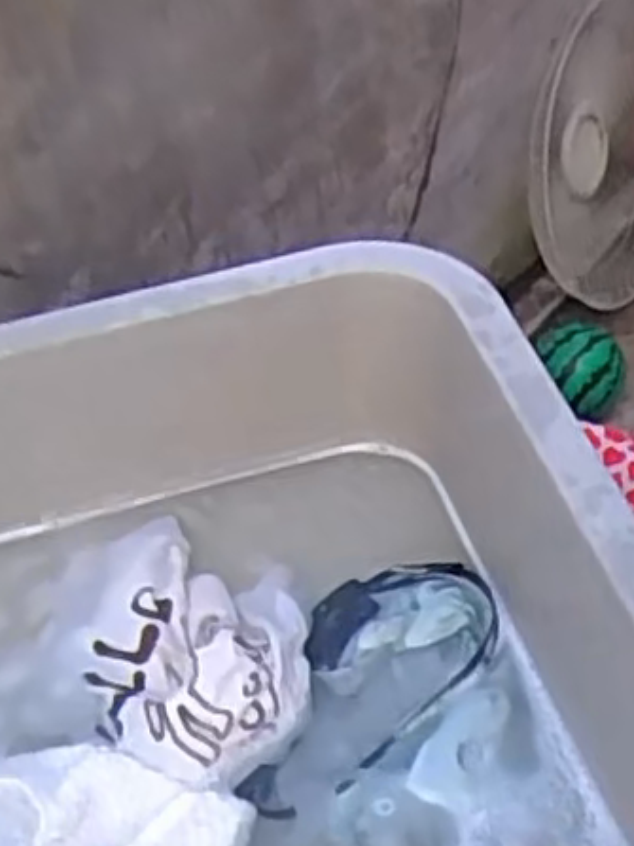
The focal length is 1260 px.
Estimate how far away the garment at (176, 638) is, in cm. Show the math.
Opposite edges: (92, 605), (306, 717)
Physical size ≈ 14.6 cm
Size in the image = √((306 − 92)² + (717 − 605)²) = 242 px
Distance = focal length × physical size ÷ size in the image = 1260 × 14.6 ÷ 242 = 76.0 cm
